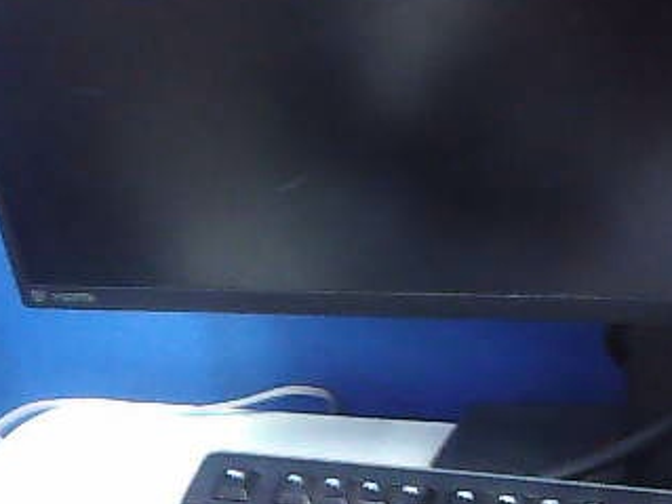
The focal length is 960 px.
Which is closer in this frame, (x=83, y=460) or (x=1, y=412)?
(x=83, y=460)

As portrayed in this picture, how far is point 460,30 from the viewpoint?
0.34 meters

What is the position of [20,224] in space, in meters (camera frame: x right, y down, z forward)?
(-0.141, -0.012, 0.429)

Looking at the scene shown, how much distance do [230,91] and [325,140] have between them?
4.1 centimetres

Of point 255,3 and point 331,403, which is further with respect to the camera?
point 331,403

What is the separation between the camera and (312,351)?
589 mm

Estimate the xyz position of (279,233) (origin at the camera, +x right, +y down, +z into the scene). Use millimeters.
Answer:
(-24, -8, 397)

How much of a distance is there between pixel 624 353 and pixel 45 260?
10.53 inches

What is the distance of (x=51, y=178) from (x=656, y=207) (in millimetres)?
248

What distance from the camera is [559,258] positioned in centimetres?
36.8

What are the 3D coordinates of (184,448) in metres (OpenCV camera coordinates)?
(-0.091, 0.118, 0.570)

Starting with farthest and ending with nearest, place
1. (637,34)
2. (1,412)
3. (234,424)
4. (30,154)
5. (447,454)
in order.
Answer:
(1,412)
(234,424)
(447,454)
(30,154)
(637,34)

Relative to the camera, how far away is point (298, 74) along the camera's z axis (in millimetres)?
365

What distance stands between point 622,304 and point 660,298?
0.01m

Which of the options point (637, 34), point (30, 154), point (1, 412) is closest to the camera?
point (637, 34)

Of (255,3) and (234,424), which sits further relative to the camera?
(234,424)

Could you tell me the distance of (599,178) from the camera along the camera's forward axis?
35.1cm

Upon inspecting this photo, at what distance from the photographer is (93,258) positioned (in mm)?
428

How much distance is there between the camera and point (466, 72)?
34.7cm

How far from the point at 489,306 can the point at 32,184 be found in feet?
0.67

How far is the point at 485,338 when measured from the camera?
0.55 meters

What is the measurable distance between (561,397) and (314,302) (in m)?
0.21

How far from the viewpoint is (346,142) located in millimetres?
371
